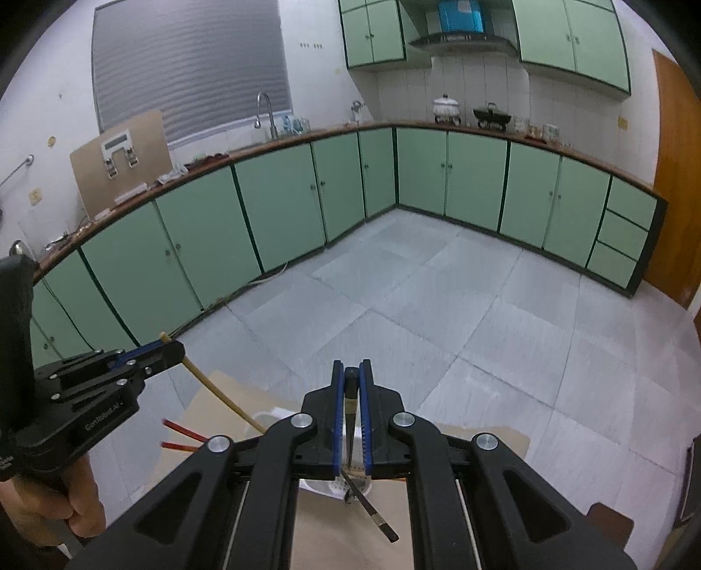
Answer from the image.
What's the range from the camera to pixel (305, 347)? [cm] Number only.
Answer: 117.9
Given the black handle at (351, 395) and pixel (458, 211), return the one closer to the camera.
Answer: black handle at (351, 395)
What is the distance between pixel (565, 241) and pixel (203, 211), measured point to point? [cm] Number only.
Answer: 218.2
